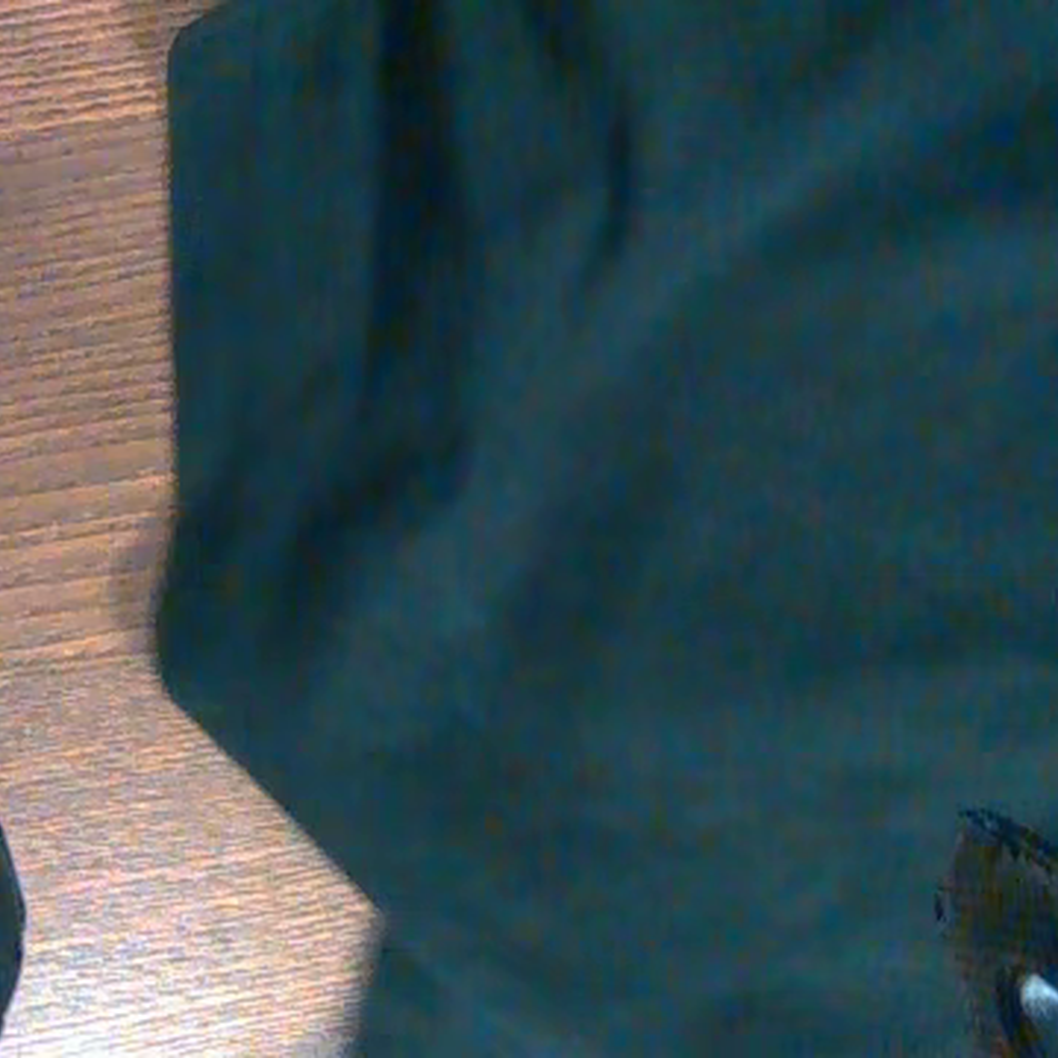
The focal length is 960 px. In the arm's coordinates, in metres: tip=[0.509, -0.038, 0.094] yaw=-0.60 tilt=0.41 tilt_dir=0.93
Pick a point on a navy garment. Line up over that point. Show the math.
Navy garment: at (800, 354)
Going straight down, the gripper lands at: (474, 673)
Offset right in the picture ≈ 0.066 m
Offset up in the picture ≈ 0.065 m
Picture right, in the arm's axes = (cos(yaw), sin(yaw)) = (cos(-0.60), sin(-0.60)) = (0.825, -0.565)
Picture up, in the arm's axes = (-sin(yaw), cos(yaw)) = (0.565, 0.825)
Move = offset right * picture right + offset up * picture up = 0.066 * (0.825, -0.565) + 0.065 * (0.565, 0.825) = (0.091, 0.016) m
New position = tip + move = (0.509, -0.038) + (0.091, 0.016) = (0.600, -0.022) m
Length of the move = sqrt(0.091^2 + 0.016^2) = 0.092 m
Lined up already (within 0.02 m)? 0.092 >= 0.02, so no
